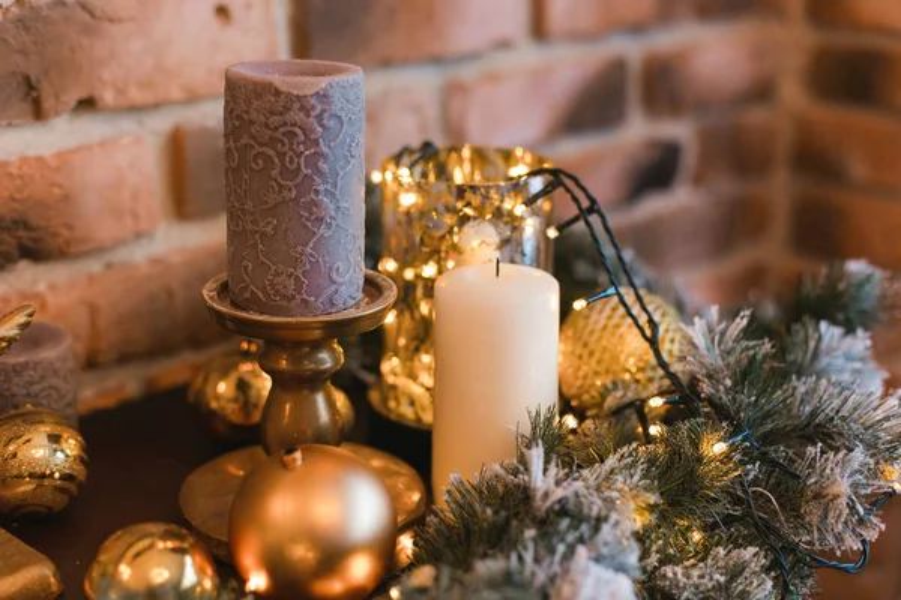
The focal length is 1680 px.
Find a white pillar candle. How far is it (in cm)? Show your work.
Location: (490, 363)
Opposite edges: (442, 501), (514, 264)
Size in pixels = √((514 − 442)² + (501 − 264)²) = 248 px
Real size ≈ 12.8 cm
Depth = focal length × real size / size in pixels = 1680 × 12.8 / 248 = 86.7 cm
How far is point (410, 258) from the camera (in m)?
0.957
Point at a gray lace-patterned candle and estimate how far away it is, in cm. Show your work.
Location: (295, 186)
Opposite edges: (292, 60), (295, 315)
Size in pixels = √((295 − 292)² + (315 − 60)²) = 255 px
Real size ≈ 12.5 cm
Depth = focal length × real size / size in pixels = 1680 × 12.5 / 255 = 82.4 cm
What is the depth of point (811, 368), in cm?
97.0
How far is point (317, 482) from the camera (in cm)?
78.6
